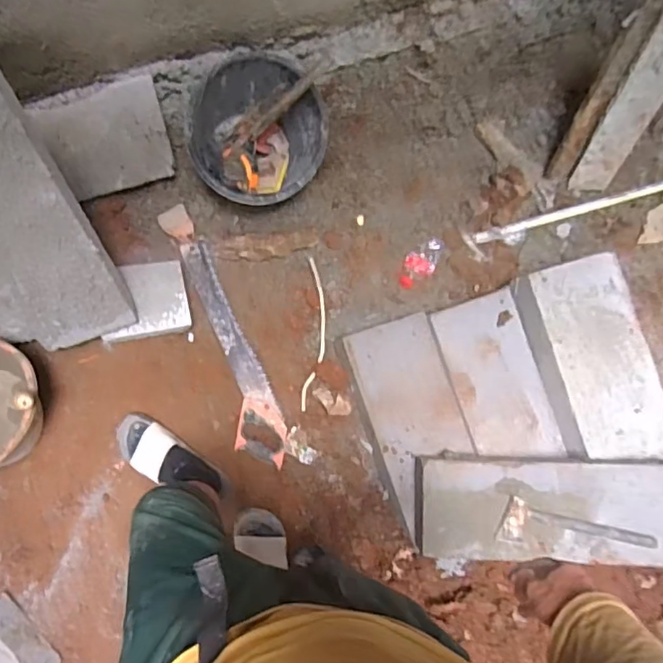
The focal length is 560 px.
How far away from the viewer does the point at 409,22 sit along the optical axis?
1.39 m

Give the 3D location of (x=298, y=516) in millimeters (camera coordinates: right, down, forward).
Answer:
(-79, 413, 1204)

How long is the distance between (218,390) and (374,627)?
90.1 centimetres

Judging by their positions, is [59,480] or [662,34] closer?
[59,480]

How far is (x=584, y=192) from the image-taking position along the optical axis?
1.50m

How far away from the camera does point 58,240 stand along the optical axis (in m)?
0.89

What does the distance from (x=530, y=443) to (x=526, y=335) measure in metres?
0.23

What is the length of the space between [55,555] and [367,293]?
0.93 m

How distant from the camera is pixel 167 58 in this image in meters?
1.20

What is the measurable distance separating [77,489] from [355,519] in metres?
0.61

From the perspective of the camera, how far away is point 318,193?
53.31 inches

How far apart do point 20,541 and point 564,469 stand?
1122 mm

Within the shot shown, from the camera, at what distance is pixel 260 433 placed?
121.7 cm

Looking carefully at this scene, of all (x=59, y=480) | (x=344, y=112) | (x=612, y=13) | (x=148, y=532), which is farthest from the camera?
(x=612, y=13)

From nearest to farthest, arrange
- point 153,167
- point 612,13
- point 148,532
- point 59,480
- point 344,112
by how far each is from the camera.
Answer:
point 148,532 → point 59,480 → point 153,167 → point 344,112 → point 612,13

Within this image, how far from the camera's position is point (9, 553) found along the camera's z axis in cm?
105.5

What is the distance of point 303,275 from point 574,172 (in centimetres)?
67.3

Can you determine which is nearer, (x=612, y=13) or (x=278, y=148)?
(x=278, y=148)

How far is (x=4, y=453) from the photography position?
922 mm

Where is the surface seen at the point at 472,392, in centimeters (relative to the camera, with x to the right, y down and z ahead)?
(29.2, 14.5, 130.4)

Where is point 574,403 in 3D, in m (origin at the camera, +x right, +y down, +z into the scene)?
(0.485, 0.162, 1.276)

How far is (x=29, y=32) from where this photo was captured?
3.230 feet

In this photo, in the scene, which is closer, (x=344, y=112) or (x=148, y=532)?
(x=148, y=532)
